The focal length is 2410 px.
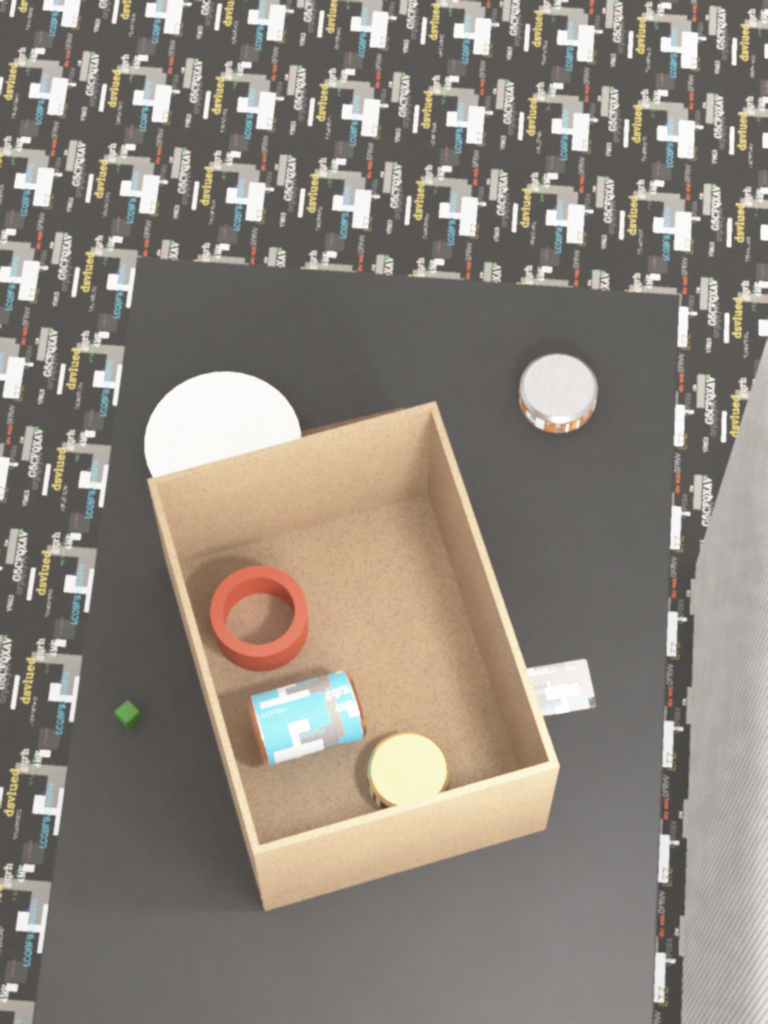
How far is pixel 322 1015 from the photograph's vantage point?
2413 millimetres

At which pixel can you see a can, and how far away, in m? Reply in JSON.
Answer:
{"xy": [558, 392], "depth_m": 2.645}

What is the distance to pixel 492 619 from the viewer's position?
2.404 m

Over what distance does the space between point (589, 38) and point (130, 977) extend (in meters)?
1.962

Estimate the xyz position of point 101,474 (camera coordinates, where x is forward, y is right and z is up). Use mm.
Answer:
(3551, -416, 55)

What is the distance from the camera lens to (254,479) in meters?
2.461

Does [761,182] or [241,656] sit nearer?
[241,656]

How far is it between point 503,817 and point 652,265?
1488 mm

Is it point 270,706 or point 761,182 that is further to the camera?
point 761,182

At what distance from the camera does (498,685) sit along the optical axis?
2489mm

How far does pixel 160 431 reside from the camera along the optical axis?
8.697ft

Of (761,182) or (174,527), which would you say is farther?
(761,182)

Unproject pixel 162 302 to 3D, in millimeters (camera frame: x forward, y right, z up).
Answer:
(2728, -250, 237)

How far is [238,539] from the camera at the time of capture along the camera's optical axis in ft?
8.497

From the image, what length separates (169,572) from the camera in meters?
2.579

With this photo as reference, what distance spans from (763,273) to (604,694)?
4.301 feet

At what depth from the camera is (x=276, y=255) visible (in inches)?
145.43

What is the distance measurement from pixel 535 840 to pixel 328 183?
1.538 metres
